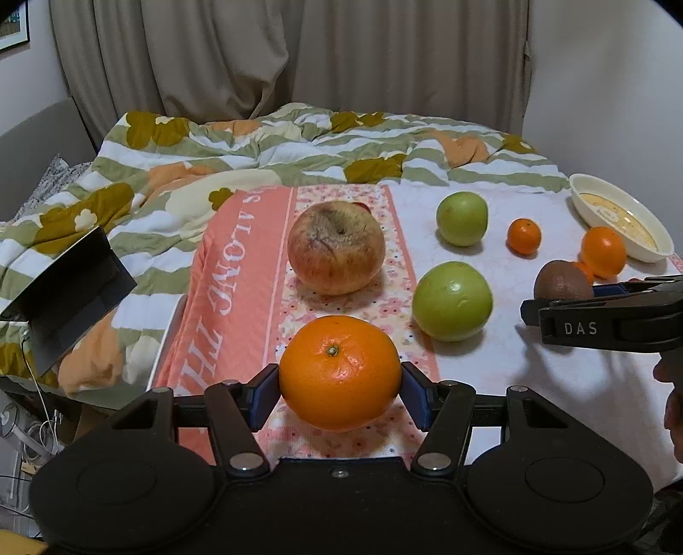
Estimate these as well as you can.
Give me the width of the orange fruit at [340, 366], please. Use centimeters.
5.3 cm
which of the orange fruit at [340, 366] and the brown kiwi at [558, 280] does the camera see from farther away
The brown kiwi
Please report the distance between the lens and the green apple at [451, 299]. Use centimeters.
19.2 cm
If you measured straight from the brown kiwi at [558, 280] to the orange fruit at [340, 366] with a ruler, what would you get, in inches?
7.3 in
